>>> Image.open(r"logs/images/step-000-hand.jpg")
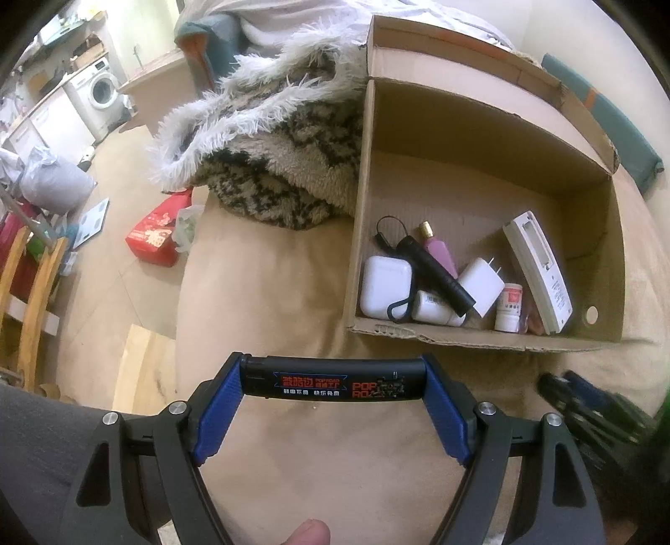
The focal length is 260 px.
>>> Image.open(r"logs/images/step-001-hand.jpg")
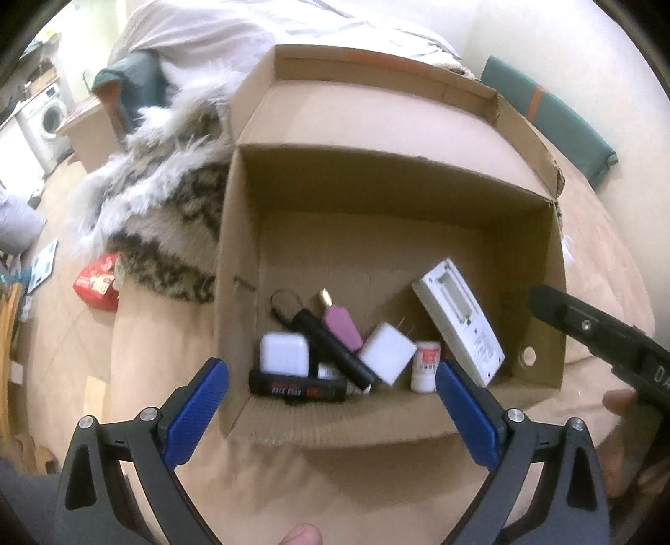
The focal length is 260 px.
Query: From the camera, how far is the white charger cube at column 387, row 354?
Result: The white charger cube at column 387, row 354 appears at a camera distance of 8.4 inches.
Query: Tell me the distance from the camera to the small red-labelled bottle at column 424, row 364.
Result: Relative to the camera, the small red-labelled bottle at column 424, row 364 sits at a depth of 8.5 inches.
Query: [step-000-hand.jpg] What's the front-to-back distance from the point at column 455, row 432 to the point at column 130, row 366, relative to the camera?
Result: Seen from the camera, the point at column 130, row 366 lies further off than the point at column 455, row 432 by about 17.8 inches.
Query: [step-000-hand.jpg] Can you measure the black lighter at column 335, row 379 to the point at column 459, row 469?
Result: Taking depth into account, the black lighter at column 335, row 379 and the point at column 459, row 469 are 7.1 inches apart.
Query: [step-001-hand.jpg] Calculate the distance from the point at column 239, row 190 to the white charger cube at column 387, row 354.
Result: The real-world distance between the point at column 239, row 190 and the white charger cube at column 387, row 354 is approximately 6.8 inches.
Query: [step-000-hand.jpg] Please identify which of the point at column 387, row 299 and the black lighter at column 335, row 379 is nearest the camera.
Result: For the point at column 387, row 299 versus the black lighter at column 335, row 379, closer to the camera is the black lighter at column 335, row 379.
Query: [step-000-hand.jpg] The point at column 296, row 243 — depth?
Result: The depth of the point at column 296, row 243 is 10.1 inches.
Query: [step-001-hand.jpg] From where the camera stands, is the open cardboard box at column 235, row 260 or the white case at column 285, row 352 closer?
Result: Of the open cardboard box at column 235, row 260 and the white case at column 285, row 352, the one in front from the camera's view is the open cardboard box.
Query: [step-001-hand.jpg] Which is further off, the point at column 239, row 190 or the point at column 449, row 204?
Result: Between the point at column 239, row 190 and the point at column 449, row 204, the one lying at greater depth is the point at column 449, row 204.
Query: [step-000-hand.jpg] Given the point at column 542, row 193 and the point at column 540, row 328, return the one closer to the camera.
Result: Measured from the camera, the closer of the point at column 542, row 193 and the point at column 540, row 328 is the point at column 540, row 328.
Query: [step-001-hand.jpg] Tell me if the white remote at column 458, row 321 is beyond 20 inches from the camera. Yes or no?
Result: no
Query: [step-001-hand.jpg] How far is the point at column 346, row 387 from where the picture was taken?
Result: From where the picture was taken, the point at column 346, row 387 is about 7.7 inches away.
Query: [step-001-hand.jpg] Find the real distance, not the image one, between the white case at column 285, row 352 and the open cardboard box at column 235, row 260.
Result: The straight-line distance between the white case at column 285, row 352 and the open cardboard box at column 235, row 260 is 3.6 inches.
